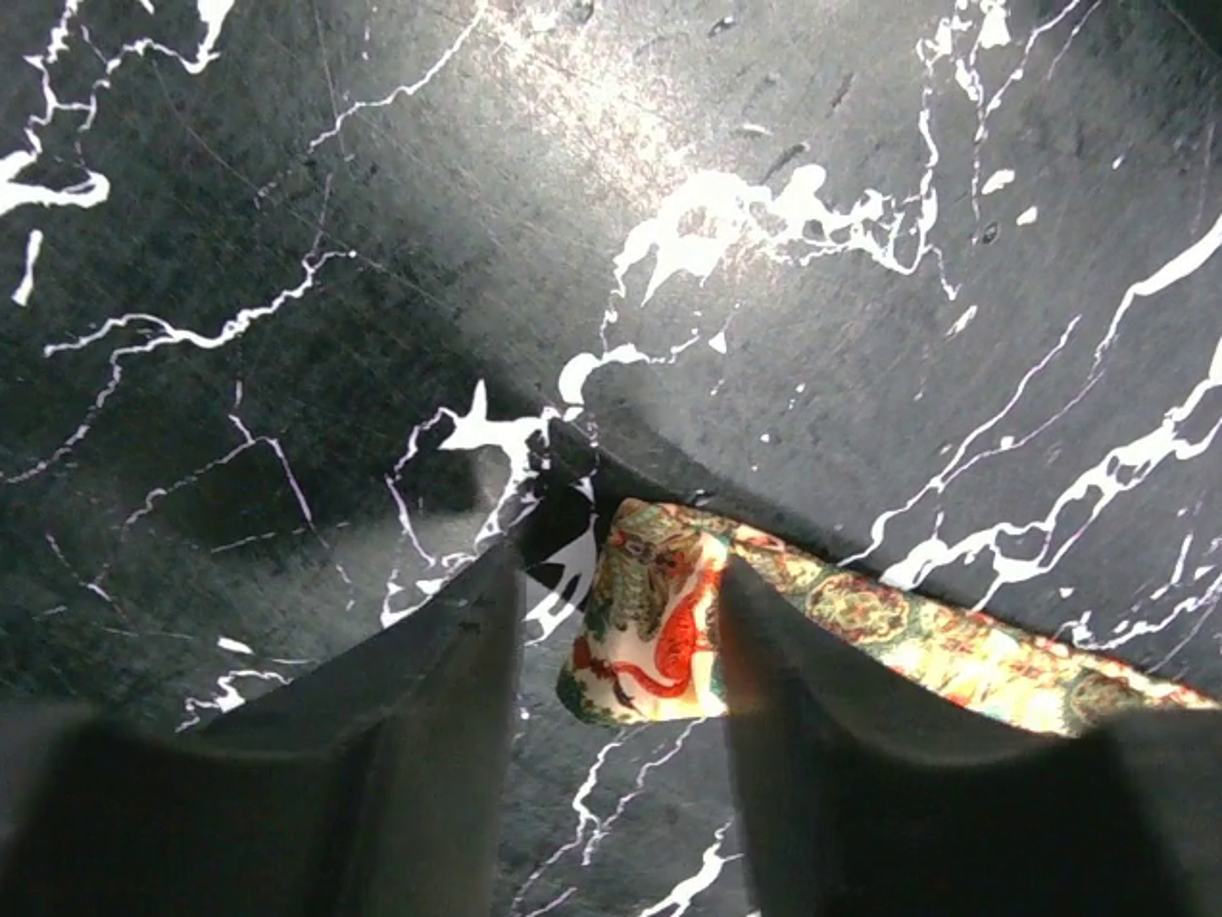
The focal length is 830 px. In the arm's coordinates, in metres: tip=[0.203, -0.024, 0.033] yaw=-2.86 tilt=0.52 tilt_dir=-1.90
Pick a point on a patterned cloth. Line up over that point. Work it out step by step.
Patterned cloth: pixel (644, 668)
Where the gripper would land: (613, 568)
Gap right in the picture ≈ 0.001 m
Gap up in the picture ≈ -0.011 m
Picture right, in the arm's axes = (cos(yaw), sin(yaw)) = (cos(-2.86), sin(-2.86)) = (-0.961, -0.278)
Picture up, in the arm's axes = (-sin(yaw), cos(yaw)) = (0.278, -0.961)
Move = gap right × picture right + gap up × picture up = 0.001 × (-0.961, -0.278) + (-0.011) × (0.278, -0.961) = (-0.004, 0.010) m
Target = tip + move = (0.203, -0.024) + (-0.004, 0.010) = (0.199, -0.014) m
Length of the move = √((-0.004)² + 0.010²) = 0.011 m
Lined up already (within 0.02 m)? 0.011 < 0.02, so yes
